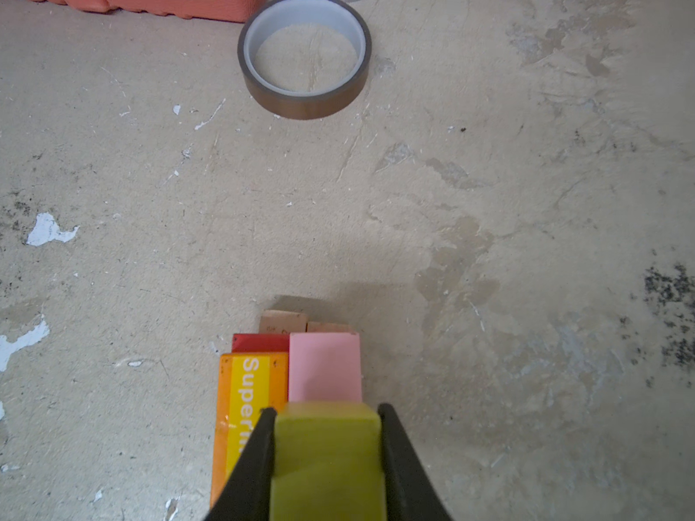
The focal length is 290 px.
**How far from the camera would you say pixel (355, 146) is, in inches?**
About 7.8 inches from the camera.

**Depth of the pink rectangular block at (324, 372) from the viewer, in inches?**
Somewhere near 4.7 inches.

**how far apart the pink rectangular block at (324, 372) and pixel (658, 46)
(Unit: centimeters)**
Just about 33.0 centimeters.

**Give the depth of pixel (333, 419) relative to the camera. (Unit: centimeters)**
Depth: 8.1 centimeters.

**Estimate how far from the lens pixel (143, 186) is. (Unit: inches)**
7.1 inches, roughly.

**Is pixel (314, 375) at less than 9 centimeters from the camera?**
No

